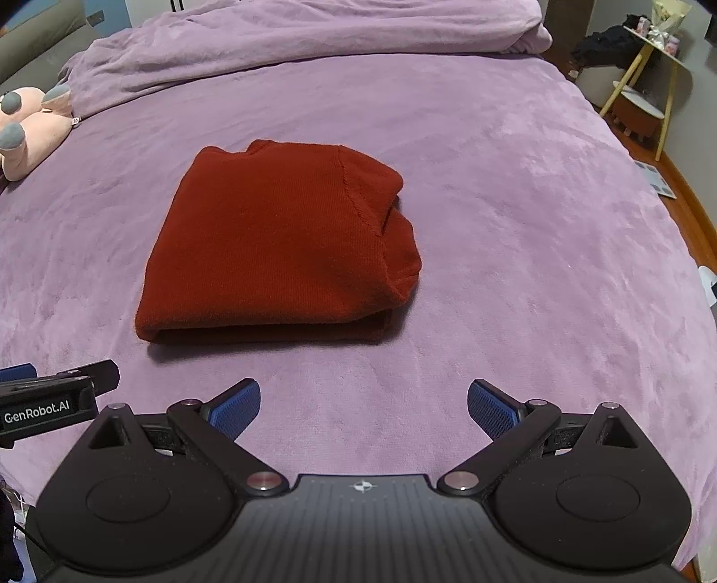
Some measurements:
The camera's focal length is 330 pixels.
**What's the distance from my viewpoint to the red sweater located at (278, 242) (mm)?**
approximately 257 millimeters

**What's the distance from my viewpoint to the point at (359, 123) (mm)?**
approximately 432 millimeters

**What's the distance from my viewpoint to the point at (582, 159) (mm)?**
approximately 391 millimeters

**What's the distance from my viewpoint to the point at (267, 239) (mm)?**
approximately 258 millimeters

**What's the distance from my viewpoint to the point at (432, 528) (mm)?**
approximately 45 millimeters

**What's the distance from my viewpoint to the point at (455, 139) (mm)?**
approximately 404 millimeters

